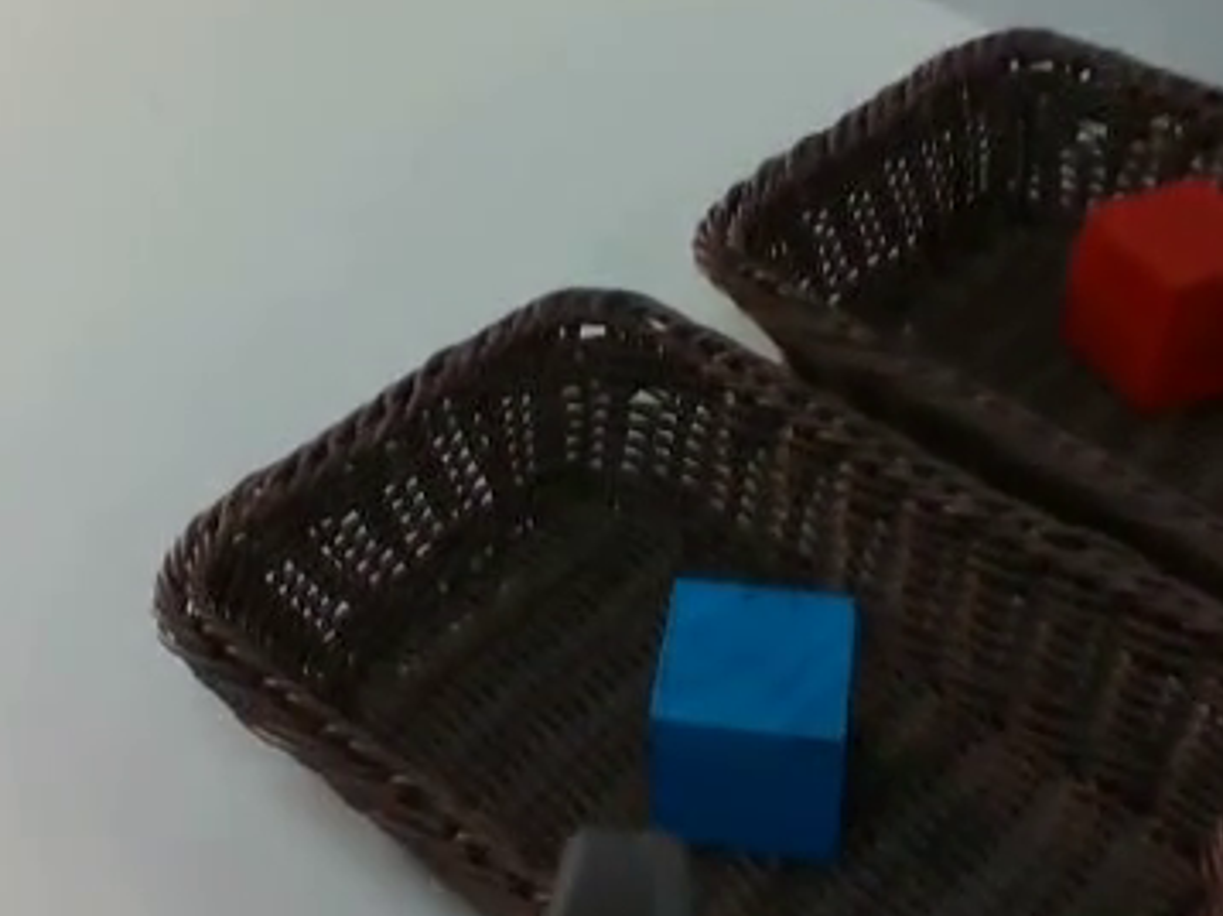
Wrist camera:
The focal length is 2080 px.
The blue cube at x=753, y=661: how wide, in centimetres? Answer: 5 centimetres
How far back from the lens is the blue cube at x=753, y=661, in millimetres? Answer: 532 millimetres
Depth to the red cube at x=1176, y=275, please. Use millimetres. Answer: 634 millimetres
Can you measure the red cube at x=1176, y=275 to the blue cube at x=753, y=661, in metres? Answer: 0.20 metres
